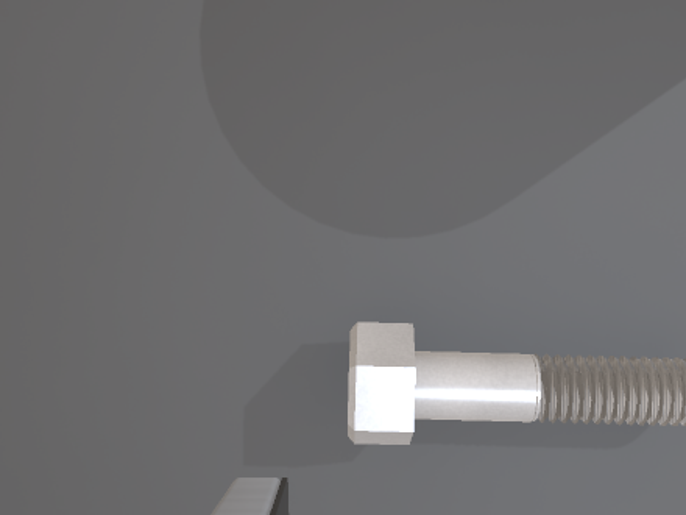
Input: At what distance from the camera does the bolt seen at (513, 387) appear, in inches? Roughly is fine. Answer in JSON.
Output: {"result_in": 7}
Input: How far from the camera would you say the point at (549, 46) is, in inches? Roughly is fine. Answer in JSON.
Output: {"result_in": 8}
Input: Say the depth of the point at (178, 353). [inches] Roughly is fine. Answer in JSON.
Output: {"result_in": 8}
Input: depth of the point at (487, 328)
[inches] Roughly is fine. Answer in JSON.
Output: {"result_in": 8}
Input: If I'm looking through this camera, how far away is the point at (306, 106), in inches? Roughly is fine. Answer in JSON.
Output: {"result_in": 8}
